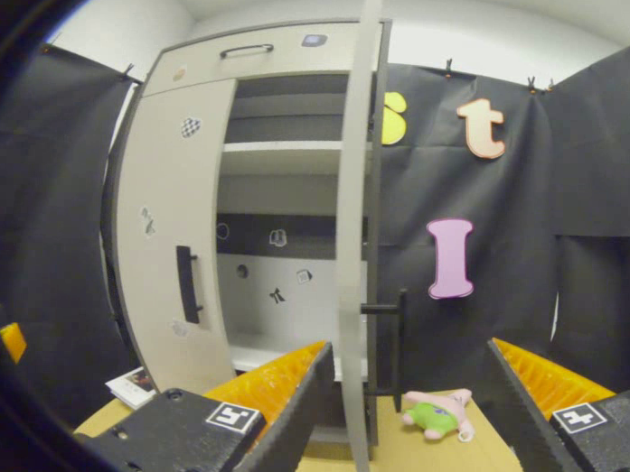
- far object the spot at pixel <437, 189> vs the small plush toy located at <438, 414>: the spot at pixel <437, 189>
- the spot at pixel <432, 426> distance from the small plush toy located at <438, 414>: 0.05 m
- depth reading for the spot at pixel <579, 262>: 0.71 m
